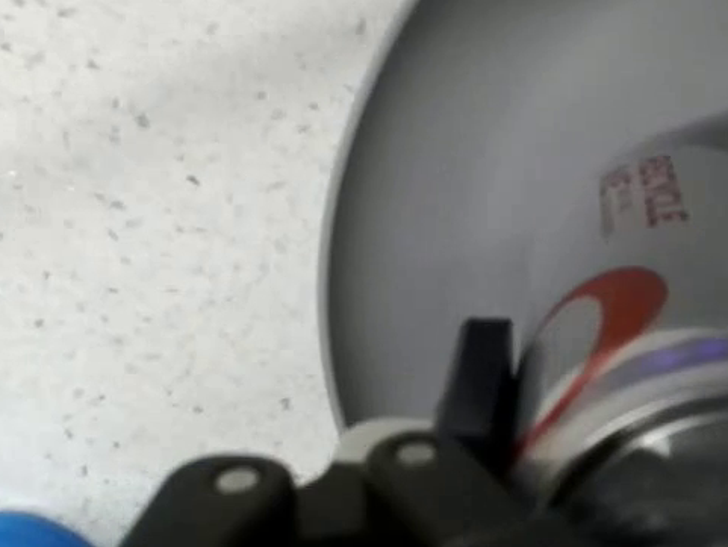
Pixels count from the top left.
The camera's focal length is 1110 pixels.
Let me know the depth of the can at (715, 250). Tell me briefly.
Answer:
Close to 161 mm.
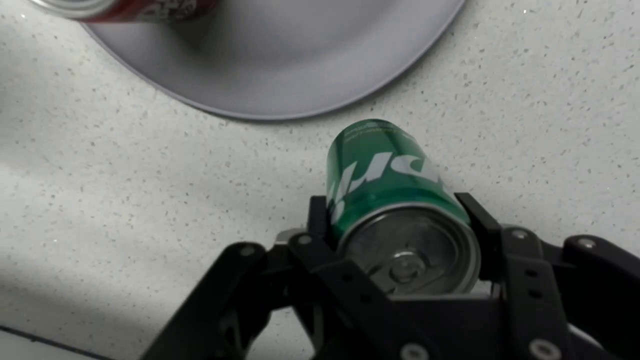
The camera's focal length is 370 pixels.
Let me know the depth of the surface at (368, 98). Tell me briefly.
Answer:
Close to 251 mm.
